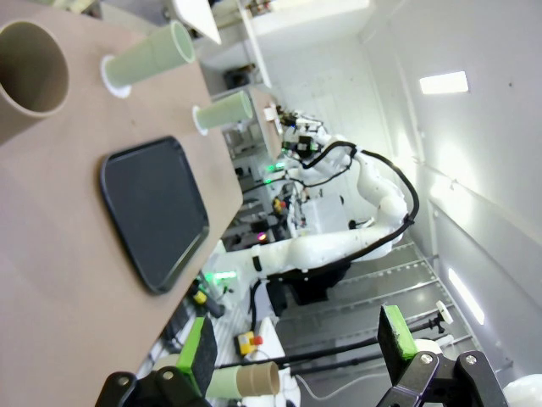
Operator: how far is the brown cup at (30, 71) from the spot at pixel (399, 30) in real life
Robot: approximately 433.7 cm
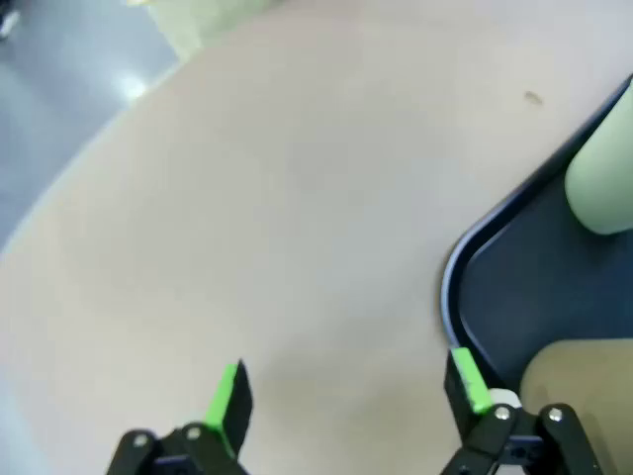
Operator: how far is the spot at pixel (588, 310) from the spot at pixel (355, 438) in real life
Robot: approximately 19.1 cm
